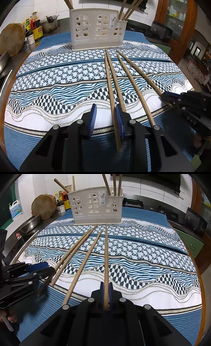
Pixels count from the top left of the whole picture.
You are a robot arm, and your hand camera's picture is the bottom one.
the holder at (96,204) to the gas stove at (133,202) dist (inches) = 24.0
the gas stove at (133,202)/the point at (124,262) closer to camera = point at (124,262)
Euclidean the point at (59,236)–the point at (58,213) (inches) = 24.9
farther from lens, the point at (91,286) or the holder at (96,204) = holder at (96,204)
